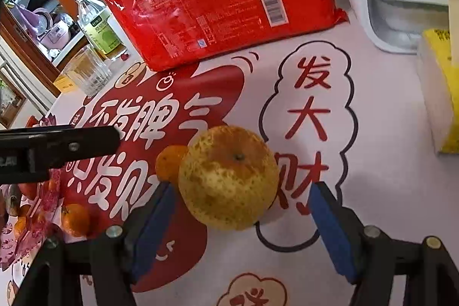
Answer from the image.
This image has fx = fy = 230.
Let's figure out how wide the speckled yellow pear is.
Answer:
~6.1cm.
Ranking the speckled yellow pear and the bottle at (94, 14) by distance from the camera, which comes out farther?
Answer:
The bottle.
